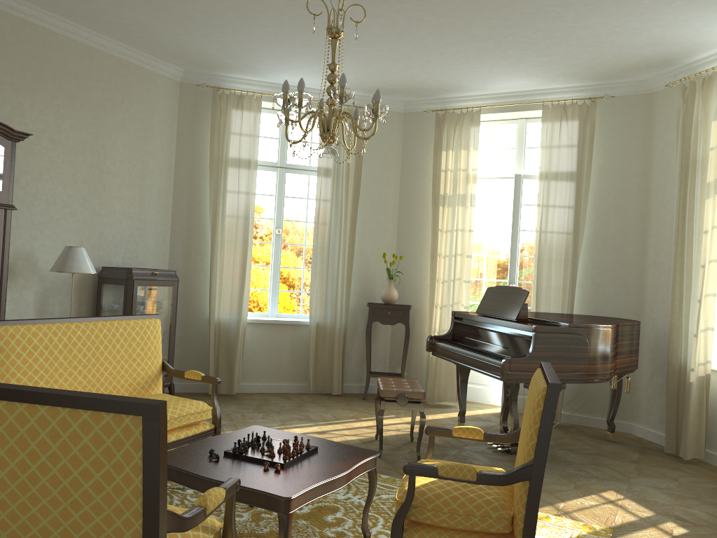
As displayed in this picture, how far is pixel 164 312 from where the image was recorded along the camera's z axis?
20.4ft

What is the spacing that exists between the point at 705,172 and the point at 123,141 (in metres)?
5.54

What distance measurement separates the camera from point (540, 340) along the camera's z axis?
465 centimetres

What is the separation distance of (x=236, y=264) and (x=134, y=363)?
2.86 meters

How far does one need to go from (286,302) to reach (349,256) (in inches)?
39.2

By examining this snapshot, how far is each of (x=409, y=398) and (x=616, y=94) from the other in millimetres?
3984

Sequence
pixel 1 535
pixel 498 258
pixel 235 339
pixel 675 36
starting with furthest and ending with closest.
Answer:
pixel 498 258 > pixel 235 339 > pixel 675 36 > pixel 1 535

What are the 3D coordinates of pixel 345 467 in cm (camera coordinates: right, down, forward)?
(-7, 100, 312)

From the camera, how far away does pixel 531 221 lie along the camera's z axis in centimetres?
702

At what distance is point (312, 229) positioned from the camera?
7748mm

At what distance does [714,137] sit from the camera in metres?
5.31

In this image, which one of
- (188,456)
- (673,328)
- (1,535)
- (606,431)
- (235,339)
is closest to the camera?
(1,535)

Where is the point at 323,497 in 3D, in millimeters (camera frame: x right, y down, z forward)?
(-225, 1481, 4023)

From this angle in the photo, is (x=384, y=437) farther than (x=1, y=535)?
Yes

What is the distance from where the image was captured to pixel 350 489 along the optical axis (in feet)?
13.8

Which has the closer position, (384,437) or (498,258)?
(384,437)

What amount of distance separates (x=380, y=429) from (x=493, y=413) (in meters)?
2.36

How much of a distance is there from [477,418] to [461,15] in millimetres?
3992

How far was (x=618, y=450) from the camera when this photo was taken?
567 centimetres

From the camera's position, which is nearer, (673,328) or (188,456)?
(188,456)

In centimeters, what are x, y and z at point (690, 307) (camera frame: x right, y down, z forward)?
(290, 34, 542)

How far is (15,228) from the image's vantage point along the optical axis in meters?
5.41

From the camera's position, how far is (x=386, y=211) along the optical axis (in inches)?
302
